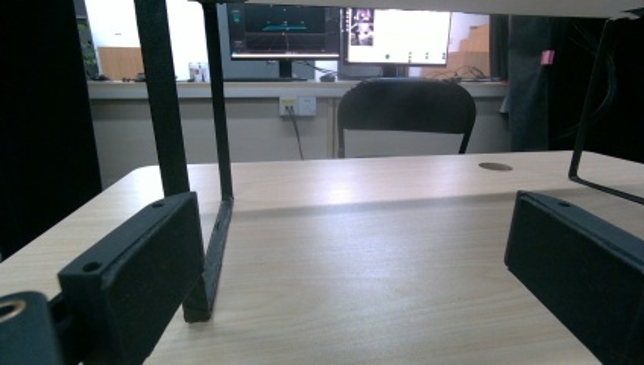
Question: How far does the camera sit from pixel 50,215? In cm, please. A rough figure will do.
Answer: ~112 cm

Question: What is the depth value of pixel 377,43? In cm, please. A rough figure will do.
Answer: ~182 cm

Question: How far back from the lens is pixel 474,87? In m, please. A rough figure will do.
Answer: ~1.62 m

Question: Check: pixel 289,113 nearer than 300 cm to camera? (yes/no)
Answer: yes

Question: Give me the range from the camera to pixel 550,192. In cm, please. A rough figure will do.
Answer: ~42 cm

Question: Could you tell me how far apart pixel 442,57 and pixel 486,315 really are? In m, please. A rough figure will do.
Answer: ~1.94 m

